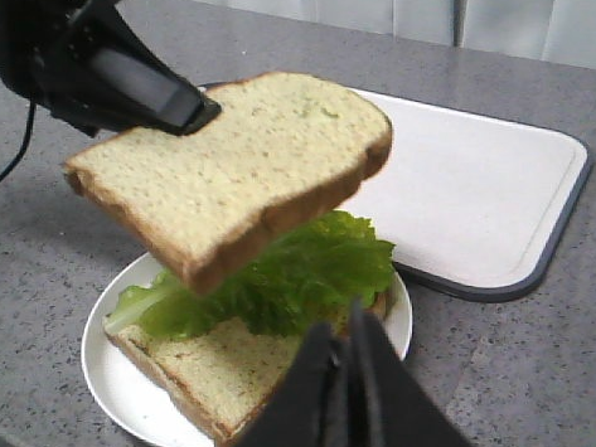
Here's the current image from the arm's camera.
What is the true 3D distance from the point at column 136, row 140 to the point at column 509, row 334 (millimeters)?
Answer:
~237 mm
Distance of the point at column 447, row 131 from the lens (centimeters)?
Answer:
~55.9 cm
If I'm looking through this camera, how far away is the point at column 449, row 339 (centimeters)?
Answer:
~36.4 cm
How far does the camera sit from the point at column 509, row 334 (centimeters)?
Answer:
~36.4 cm
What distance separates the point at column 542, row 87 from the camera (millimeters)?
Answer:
~645 mm
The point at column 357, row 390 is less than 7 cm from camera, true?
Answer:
no
